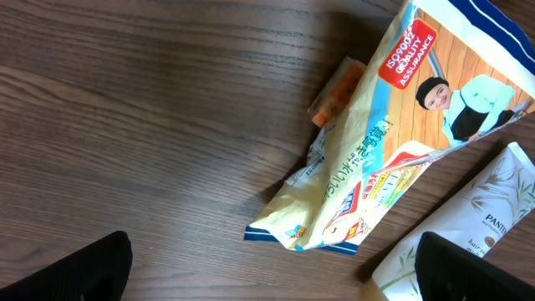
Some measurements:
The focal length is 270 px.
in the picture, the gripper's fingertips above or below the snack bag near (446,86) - Below
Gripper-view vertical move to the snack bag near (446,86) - Up
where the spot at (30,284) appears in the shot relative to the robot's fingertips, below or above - Below
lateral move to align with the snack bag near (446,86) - Right: 9 cm
